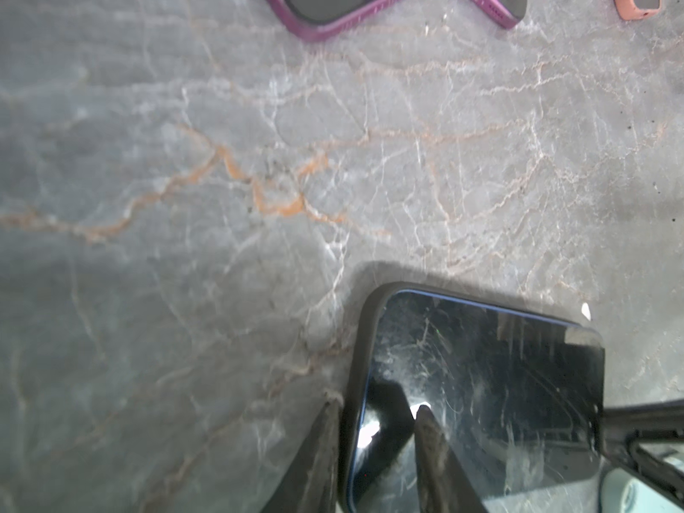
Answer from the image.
### What is the distance between the surface at x=349, y=375 and the surface at x=215, y=56, measured point to point?
4.2 inches

### Range to the surface at x=242, y=264?
3.6 inches

### At what distance from the camera does the surface at x=379, y=134 appear?
4.5 inches

